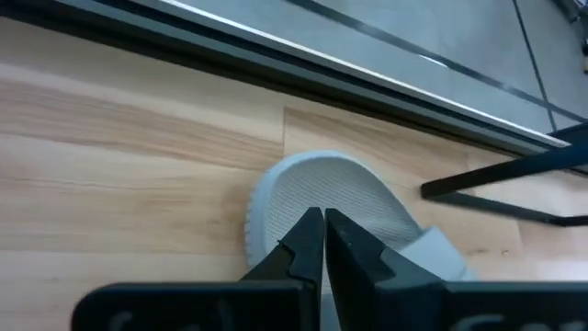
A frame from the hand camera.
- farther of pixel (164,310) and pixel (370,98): Pixel (370,98).
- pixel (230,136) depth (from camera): 6.2 in.
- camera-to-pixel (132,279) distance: 4.7 in.
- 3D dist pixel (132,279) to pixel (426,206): 7.2 in.
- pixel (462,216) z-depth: 8.8 in.
